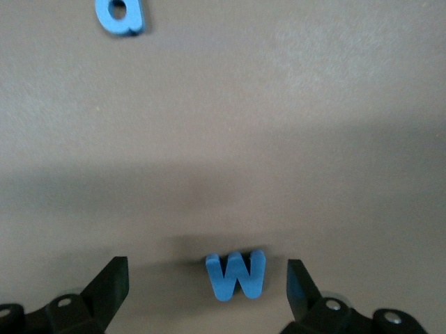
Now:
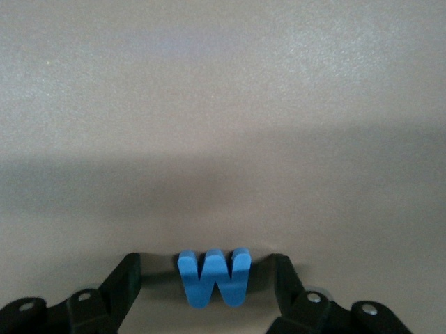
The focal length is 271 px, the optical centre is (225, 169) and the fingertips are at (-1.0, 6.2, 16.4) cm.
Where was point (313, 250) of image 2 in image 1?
[313, 242]
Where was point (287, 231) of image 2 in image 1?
[289, 226]
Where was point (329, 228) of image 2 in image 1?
[329, 223]
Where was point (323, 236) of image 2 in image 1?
[323, 230]
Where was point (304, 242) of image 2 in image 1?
[304, 235]
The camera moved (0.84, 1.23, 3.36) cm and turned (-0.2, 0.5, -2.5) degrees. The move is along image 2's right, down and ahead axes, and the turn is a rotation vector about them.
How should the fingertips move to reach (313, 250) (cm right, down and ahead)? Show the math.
Same point in image 1: (313, 242)
Lens distortion: small
Without the rotation = (313, 242) rotated by (0.2, -0.5, 2.5) degrees = (307, 244)
Shift in x = 307 - 313 = -6 px, too small to triangulate
Depth ≈ 14.7 cm
Right of the camera = (x - centre x) * depth / focal length = (313 - 225) * 14.7 / 271 = 4.8 cm
Down from the camera = (y - centre y) * depth / focal length = (250 - 169) * 14.7 / 271 = 4.4 cm
From the fingertips = (right, down, depth) - fingertips = (4.8, 4.4, 14.7) - (-1.0, 6.2, 16.4) = (5.8, -1.8, -1.7) cm
Between the fingers? no
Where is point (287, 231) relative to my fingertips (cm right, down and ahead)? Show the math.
Same point in image 1: (289, 226)
Lens distortion: small
Without the rotation = (289, 226) rotated by (0.2, -0.5, 2.5) degrees = (284, 228)
Shift in x = 284 - 287 = -3 px, too small to triangulate
Depth ≈ 14.5 cm
Right of the camera = (x - centre x) * depth / focal length = (287 - 225) * 14.5 / 271 = 3.3 cm
Down from the camera = (y - centre y) * depth / focal length = (231 - 169) * 14.5 / 271 = 3.3 cm
From the fingertips = (right, down, depth) - fingertips = (3.3, 3.3, 14.5) - (-1.0, 6.2, 16.4) = (4.3, -2.9, -1.9) cm
Between the fingers? no
